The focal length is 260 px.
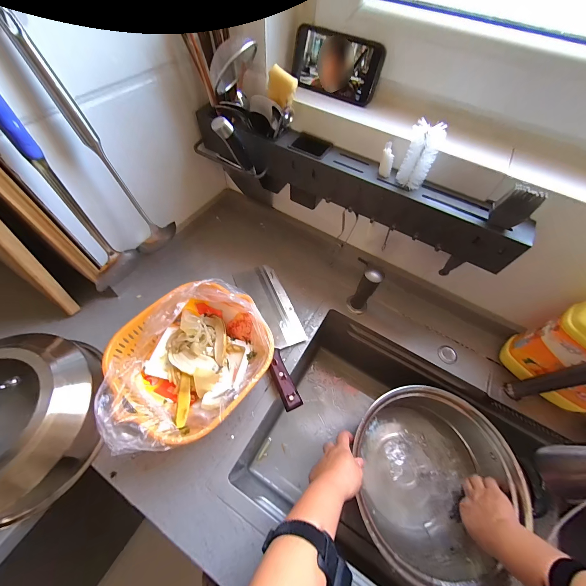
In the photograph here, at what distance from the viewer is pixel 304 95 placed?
454mm

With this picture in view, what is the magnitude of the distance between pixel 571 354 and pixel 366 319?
321 mm

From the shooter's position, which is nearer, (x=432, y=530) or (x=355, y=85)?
(x=355, y=85)

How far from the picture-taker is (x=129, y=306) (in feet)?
1.850

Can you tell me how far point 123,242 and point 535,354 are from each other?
0.788 m

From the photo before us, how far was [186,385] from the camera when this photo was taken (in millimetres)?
415

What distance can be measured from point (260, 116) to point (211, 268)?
36.5 centimetres

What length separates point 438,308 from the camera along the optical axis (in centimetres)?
57.9

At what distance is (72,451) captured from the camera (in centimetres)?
38.2

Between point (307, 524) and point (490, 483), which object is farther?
point (490, 483)

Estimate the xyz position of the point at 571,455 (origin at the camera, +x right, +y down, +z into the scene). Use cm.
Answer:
(26.1, 15.2, 24.4)

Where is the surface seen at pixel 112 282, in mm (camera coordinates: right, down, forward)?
(-365, -21, 529)

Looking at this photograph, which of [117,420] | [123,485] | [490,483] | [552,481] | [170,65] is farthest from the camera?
[490,483]

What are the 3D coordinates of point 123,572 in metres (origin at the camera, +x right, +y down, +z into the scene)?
(-0.624, 1.028, 0.961)

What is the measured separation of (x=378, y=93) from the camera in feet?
1.493

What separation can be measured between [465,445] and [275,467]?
421 mm

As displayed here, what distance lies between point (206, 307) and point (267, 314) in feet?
0.398

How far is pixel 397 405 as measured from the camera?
2.117 ft

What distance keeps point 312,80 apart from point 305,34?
6.0cm

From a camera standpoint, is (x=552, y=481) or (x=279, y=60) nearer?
(x=552, y=481)

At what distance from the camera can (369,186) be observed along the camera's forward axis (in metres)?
0.420

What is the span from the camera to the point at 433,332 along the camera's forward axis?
560 millimetres

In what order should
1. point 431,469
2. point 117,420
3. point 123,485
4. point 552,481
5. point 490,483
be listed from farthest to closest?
point 431,469 > point 490,483 > point 123,485 > point 117,420 > point 552,481
